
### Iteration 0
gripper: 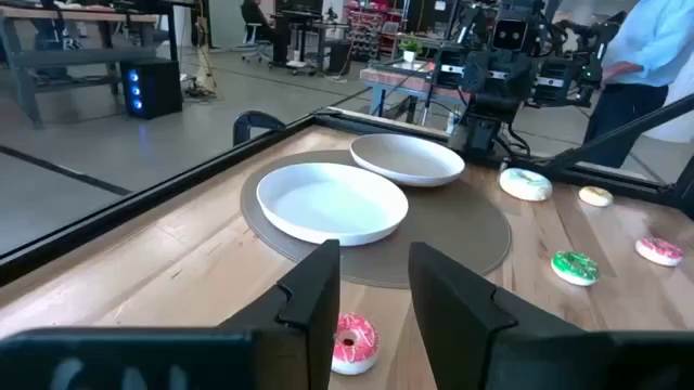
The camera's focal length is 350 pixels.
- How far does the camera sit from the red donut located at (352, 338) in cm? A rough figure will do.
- 29 cm

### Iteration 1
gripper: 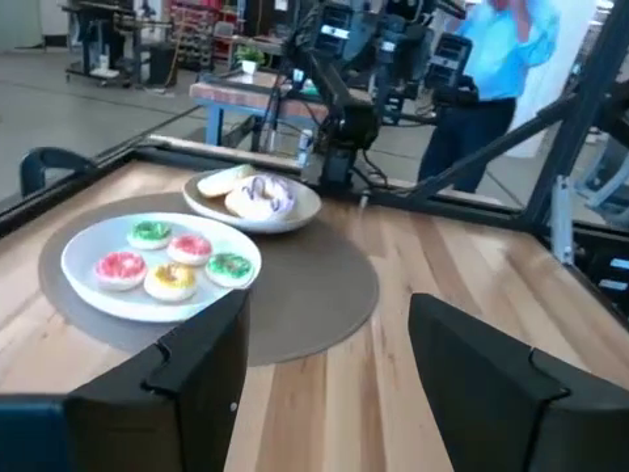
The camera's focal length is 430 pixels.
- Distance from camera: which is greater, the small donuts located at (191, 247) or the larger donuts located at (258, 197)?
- The larger donuts
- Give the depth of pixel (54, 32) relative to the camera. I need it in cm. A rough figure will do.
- 455 cm
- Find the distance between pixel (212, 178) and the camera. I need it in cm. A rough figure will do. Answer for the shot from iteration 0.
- 52 cm
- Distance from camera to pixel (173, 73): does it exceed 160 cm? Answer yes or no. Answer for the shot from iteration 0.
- Yes
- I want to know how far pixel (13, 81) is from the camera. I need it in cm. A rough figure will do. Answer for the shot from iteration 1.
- 474 cm
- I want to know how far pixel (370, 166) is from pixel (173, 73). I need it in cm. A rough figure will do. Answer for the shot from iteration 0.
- 346 cm
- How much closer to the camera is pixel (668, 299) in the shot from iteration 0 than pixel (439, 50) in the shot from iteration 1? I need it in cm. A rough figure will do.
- 13 cm
